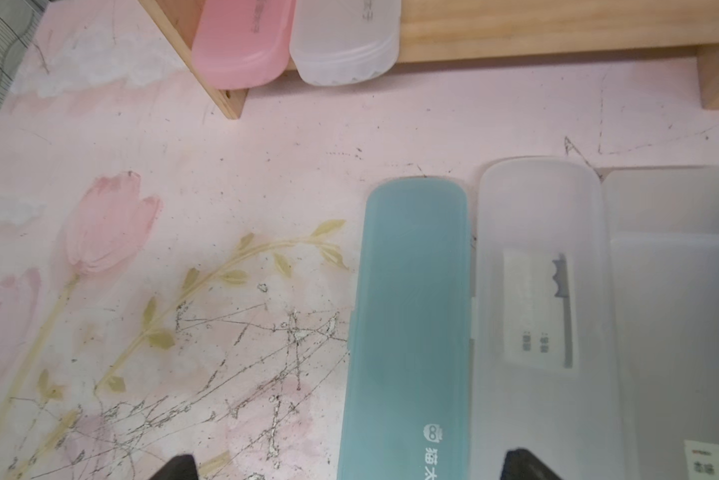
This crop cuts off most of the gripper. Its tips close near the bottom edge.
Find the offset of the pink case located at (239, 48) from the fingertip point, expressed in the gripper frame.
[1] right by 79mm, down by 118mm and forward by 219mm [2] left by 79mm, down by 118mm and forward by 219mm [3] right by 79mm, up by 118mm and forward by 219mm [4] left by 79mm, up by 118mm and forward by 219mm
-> 4
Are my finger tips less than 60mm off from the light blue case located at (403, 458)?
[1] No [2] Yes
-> 1
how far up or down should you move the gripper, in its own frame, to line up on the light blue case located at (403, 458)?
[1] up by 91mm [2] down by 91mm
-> 2
